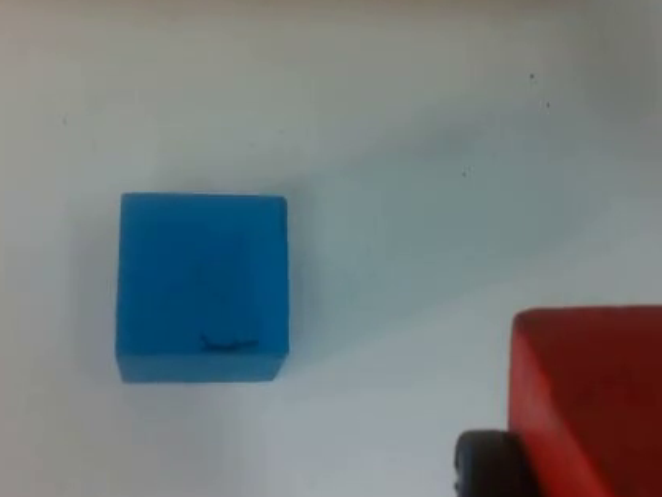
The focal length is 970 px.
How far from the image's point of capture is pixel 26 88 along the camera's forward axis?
339mm

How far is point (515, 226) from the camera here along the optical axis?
1.155 feet

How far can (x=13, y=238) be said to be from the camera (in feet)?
1.057

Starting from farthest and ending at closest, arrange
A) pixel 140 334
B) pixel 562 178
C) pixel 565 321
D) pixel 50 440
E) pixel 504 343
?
pixel 562 178 > pixel 504 343 > pixel 50 440 > pixel 140 334 > pixel 565 321

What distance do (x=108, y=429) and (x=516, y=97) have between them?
190 mm

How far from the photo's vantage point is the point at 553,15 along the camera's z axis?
0.382 metres

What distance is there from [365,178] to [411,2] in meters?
0.076

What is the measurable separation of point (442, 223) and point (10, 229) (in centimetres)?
14.7

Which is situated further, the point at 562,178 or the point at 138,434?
the point at 562,178

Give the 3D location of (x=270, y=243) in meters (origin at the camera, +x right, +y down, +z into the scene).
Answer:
(-0.018, -0.001, 0.284)

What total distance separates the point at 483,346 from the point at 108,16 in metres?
0.178

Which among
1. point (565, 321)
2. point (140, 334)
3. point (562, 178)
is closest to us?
point (565, 321)

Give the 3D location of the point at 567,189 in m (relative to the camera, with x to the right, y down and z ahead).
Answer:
(0.087, -0.022, 0.360)

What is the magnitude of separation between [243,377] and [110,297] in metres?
0.055

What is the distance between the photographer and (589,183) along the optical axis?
362 millimetres

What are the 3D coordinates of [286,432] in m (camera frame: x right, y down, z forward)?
(-0.014, 0.060, 0.317)

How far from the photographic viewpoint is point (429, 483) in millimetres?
319

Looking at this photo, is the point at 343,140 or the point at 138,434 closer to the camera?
the point at 138,434

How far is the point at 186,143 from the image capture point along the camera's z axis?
0.342 metres

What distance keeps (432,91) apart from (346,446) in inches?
5.34

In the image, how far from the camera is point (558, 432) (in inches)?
3.73

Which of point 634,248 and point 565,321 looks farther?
point 634,248

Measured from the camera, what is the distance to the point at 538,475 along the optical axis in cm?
10.2
